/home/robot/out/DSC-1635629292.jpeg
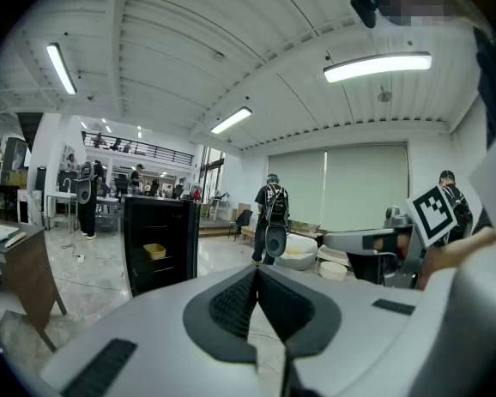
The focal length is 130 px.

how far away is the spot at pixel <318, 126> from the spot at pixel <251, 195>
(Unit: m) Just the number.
2.68
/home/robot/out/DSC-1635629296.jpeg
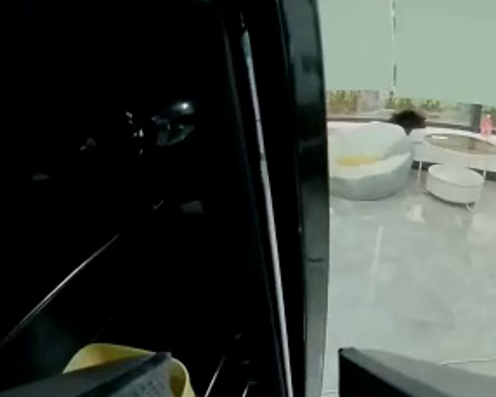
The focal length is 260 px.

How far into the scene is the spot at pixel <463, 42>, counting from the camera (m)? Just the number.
1.84
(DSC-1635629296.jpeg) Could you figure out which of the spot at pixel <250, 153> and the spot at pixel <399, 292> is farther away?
spot at pixel <399, 292>
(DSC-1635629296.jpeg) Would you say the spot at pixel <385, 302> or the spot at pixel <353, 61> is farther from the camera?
spot at pixel <353, 61>
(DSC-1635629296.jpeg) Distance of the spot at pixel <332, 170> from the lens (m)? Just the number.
2.14
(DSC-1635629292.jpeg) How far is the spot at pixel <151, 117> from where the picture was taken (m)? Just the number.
2.57
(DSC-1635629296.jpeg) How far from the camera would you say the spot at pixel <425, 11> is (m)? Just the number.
1.90
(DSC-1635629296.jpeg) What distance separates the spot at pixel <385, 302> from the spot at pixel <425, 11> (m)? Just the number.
2.58
